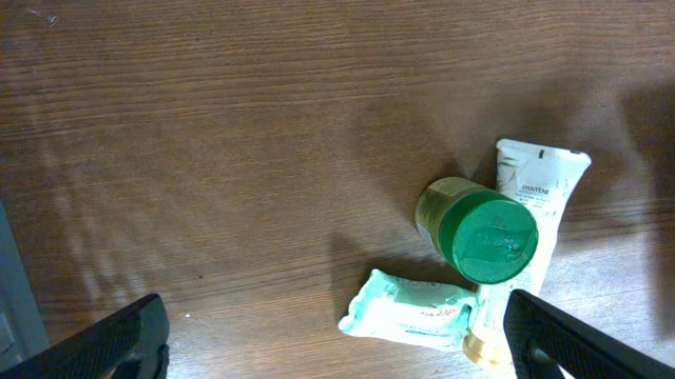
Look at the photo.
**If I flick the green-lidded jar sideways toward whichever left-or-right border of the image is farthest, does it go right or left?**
Left.

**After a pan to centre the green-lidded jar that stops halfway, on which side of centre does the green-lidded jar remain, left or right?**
Right.

